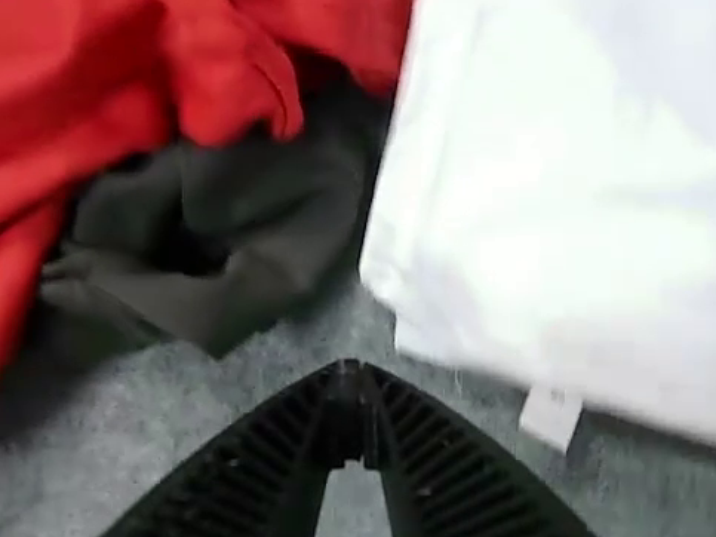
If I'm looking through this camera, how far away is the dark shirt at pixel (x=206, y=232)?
about 208 mm

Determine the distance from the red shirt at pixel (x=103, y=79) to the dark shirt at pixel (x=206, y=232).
about 52 mm

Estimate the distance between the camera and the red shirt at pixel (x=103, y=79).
about 181 mm

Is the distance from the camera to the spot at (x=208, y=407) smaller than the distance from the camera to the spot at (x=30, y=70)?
no

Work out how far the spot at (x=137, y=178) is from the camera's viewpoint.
about 194 mm

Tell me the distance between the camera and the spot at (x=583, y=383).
about 197 mm

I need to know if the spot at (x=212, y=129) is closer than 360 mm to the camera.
yes

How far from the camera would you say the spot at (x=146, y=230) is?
about 200 mm

